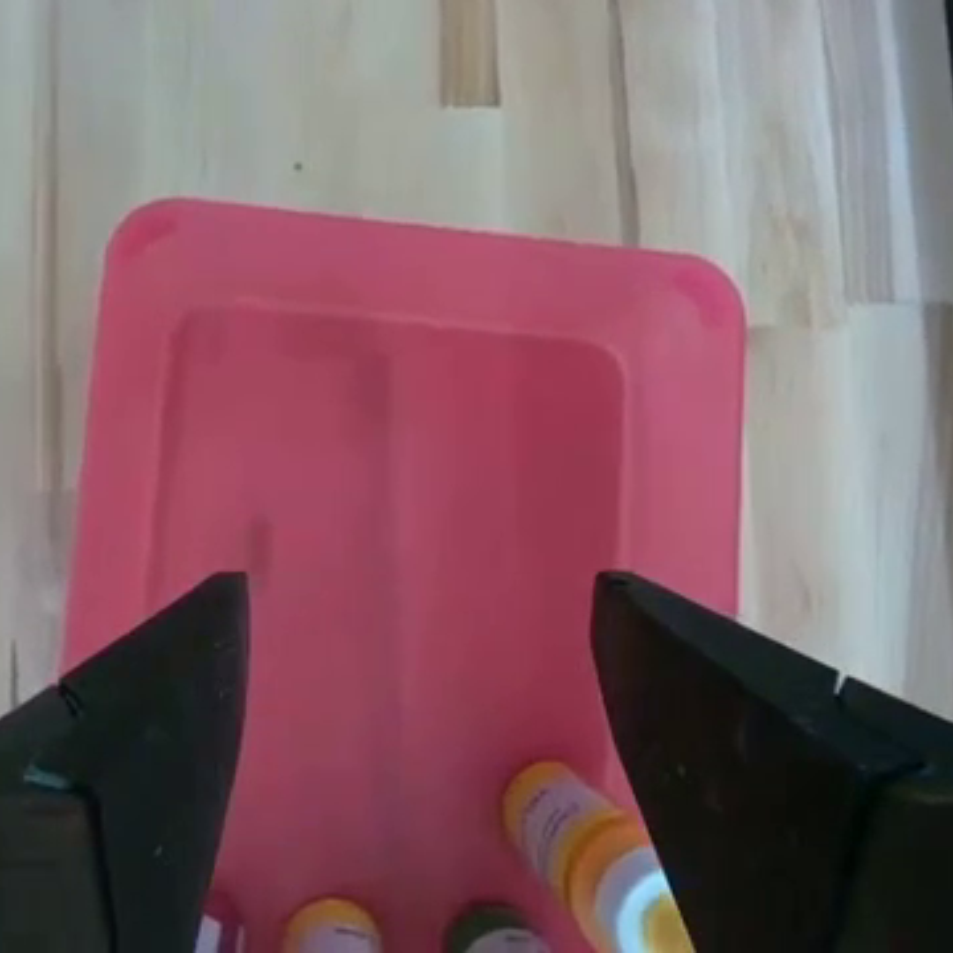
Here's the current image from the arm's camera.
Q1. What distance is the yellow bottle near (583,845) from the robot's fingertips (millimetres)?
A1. Right now, the yellow bottle near (583,845) is 154 millimeters from the gripper tips.

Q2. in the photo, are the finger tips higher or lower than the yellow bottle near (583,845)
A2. In the photo, the finger tips appear higher than the yellow bottle near (583,845).

